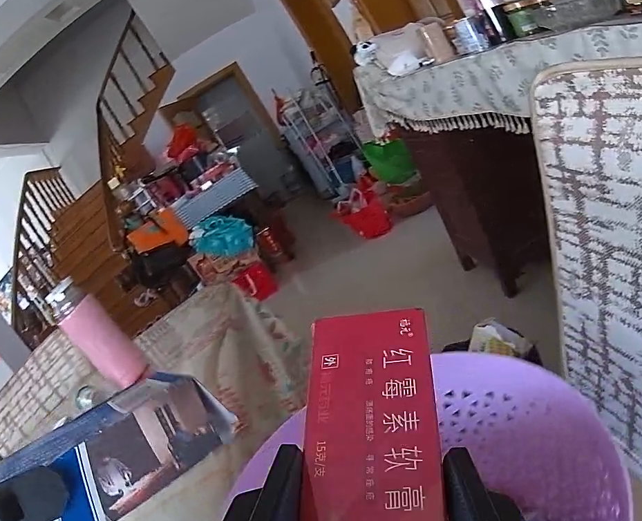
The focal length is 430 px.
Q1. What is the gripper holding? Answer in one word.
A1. Box

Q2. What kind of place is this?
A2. A cluttered room in a home

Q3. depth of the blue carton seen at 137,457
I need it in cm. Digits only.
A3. 13.2

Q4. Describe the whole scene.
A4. A gripper's dark fingers are at the bottom of the view, with a red box of ointment between them and a purple basket behind it. To the left are a pink bottle and a dark blue box, and a table with a patterned cloth stands at the upper right. In the background, a wooden staircase rises beside a table piled with bags and other items.

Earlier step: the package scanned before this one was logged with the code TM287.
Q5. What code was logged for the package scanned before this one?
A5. TM287

